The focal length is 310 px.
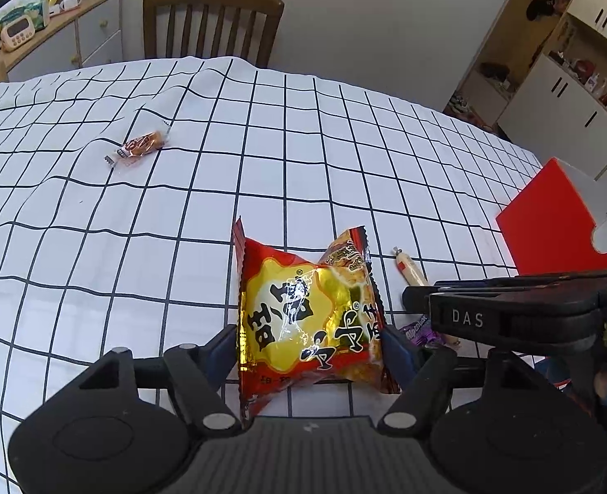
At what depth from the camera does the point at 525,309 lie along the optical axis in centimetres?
8.5

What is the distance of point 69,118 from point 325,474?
1.209 feet

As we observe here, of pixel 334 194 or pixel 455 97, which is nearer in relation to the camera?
pixel 334 194

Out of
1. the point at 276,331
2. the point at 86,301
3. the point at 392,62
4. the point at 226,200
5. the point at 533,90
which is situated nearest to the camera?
the point at 276,331

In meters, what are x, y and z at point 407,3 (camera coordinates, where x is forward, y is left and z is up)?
(0.738, -0.336, 0.807)

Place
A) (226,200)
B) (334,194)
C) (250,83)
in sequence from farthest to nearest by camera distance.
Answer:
(250,83) > (334,194) > (226,200)

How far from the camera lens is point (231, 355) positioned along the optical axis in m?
0.121

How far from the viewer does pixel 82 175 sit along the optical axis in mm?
204

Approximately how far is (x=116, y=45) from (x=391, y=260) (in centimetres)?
101.6

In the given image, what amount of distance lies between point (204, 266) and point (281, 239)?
0.188 ft

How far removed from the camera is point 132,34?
0.708 metres

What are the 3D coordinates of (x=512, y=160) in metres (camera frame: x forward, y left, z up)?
(0.415, -0.347, 0.148)

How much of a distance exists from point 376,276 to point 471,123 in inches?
100.04

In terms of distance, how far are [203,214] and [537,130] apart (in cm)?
239.3

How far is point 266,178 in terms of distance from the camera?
0.248 meters

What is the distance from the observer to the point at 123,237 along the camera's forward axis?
0.619ft

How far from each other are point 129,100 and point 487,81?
2842 mm

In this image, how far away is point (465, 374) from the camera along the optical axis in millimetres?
83

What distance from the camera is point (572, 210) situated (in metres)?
0.201

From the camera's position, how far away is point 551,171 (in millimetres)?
223

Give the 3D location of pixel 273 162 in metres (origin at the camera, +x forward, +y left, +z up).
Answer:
(0.261, 0.026, 0.073)

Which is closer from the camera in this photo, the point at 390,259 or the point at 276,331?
the point at 276,331

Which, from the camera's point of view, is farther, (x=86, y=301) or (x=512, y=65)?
(x=512, y=65)
